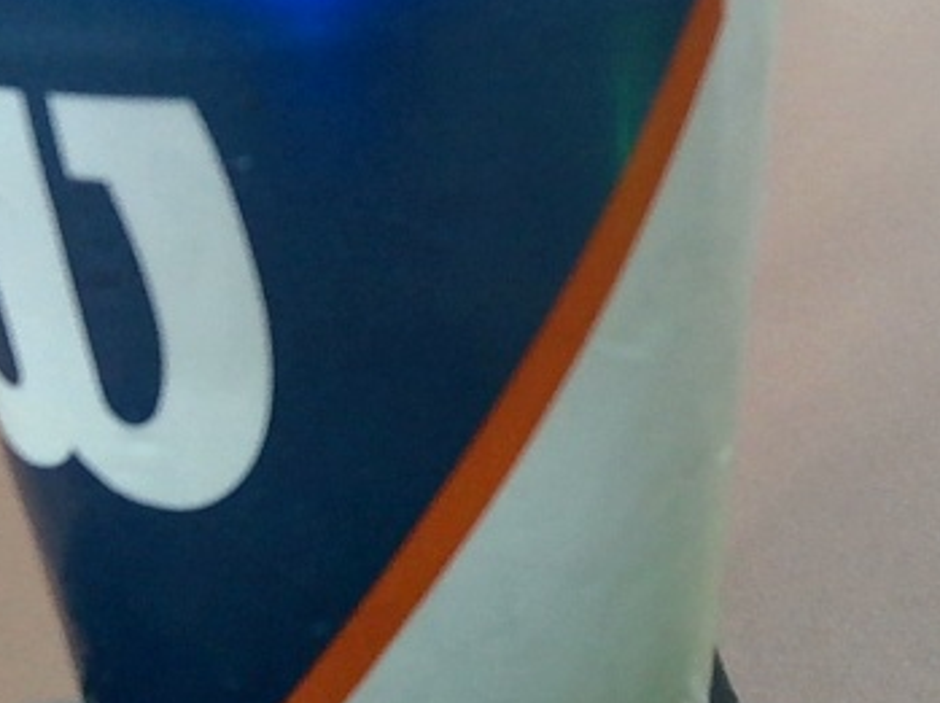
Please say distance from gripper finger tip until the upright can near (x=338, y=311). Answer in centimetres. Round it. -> About 11 cm.
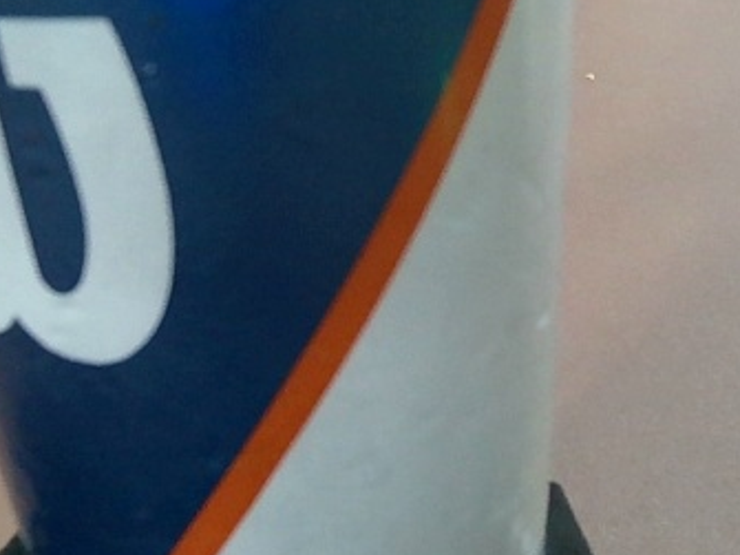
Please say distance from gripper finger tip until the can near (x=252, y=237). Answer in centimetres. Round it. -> About 11 cm.
